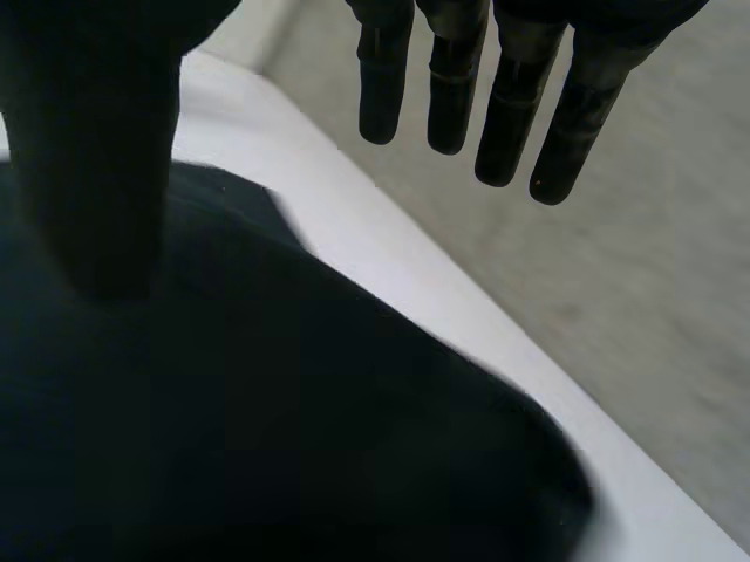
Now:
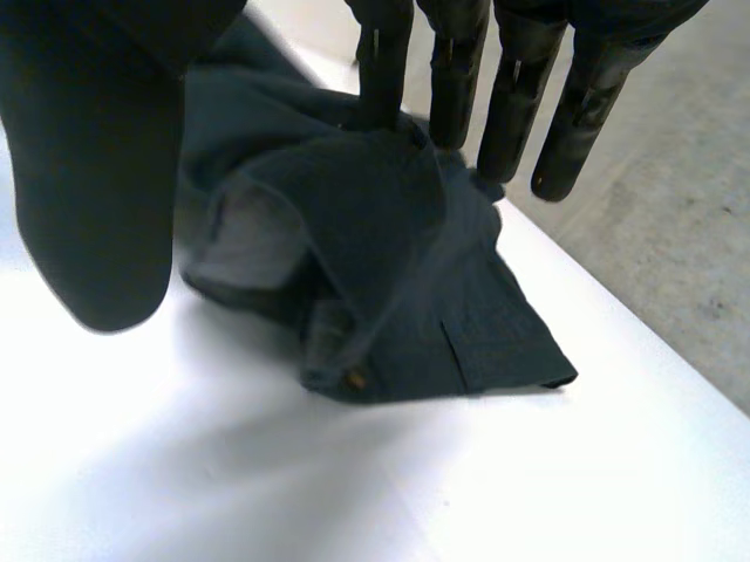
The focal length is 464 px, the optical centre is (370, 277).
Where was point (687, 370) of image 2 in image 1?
[545, 362]
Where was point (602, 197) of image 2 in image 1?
[481, 211]
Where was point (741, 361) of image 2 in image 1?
[585, 352]
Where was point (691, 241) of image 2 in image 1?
[550, 252]
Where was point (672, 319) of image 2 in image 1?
[535, 318]
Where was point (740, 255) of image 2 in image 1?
[585, 265]
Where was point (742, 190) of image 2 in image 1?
[586, 210]
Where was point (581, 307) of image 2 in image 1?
[459, 312]
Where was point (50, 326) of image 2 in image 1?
out of view
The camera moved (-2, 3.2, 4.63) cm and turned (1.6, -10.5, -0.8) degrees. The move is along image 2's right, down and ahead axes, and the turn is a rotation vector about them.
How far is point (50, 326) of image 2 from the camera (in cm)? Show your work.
In image 1: out of view, so can't triangulate
Depth ≈ 19.7 cm
